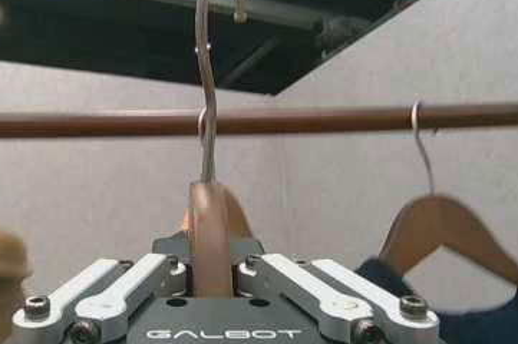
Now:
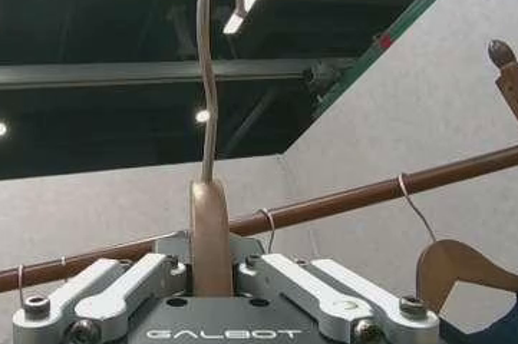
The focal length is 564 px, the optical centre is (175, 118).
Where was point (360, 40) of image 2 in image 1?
[379, 5]
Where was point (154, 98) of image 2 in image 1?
[156, 17]
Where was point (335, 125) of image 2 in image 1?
[336, 76]
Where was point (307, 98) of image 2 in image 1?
[312, 52]
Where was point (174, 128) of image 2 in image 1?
[170, 53]
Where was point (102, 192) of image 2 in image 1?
[78, 94]
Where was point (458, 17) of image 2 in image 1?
out of view
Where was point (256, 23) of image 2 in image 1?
out of view
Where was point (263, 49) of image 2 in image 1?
out of view
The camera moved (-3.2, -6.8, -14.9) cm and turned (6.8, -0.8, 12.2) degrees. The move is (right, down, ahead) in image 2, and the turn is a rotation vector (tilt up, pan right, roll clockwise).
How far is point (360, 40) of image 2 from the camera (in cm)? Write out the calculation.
Same point in image 1: (379, 5)
Lens distortion: small
With the camera's turn undone = (379, 5) rotated by (-6.8, 0.8, -12.2) degrees = (362, 32)
Disparity in y = 32 - 40 = -8 px, too small to triangulate
Depth by eye: about 538.7 cm
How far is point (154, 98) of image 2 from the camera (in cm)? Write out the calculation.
Same point in image 1: (156, 17)
Lens distortion: small
With the camera's turn undone = (156, 17) rotated by (-6.8, 0.8, -12.2) degrees = (150, 90)
Disparity in y = 90 - 98 = -8 px, too small to triangulate
Depth by eye: about 557.5 cm
